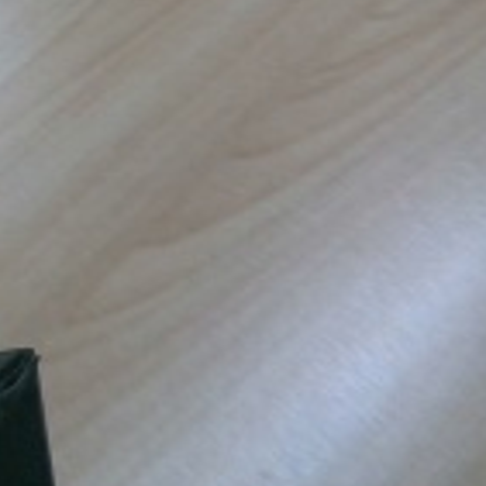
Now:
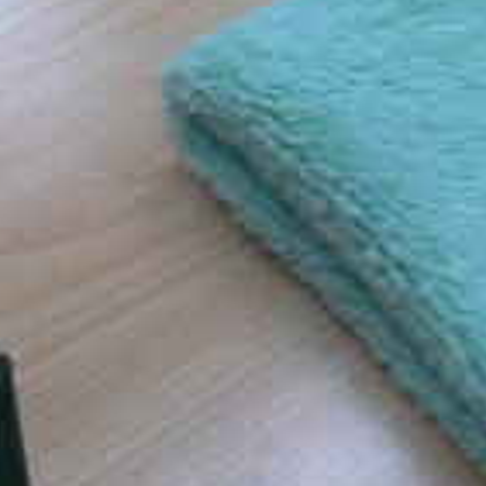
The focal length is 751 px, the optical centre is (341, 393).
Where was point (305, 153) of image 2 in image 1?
moved
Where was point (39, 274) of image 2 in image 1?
out of view
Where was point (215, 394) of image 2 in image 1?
out of view
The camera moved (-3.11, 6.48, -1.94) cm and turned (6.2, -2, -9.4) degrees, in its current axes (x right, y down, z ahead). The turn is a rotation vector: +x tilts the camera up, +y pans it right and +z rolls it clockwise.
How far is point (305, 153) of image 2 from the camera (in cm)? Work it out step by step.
Match in image 1: it moved, so can't triangulate
Depth ≈ 14.3 cm
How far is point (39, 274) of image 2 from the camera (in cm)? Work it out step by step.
Match in image 1: out of view, so can't triangulate
Depth ≈ 15.3 cm
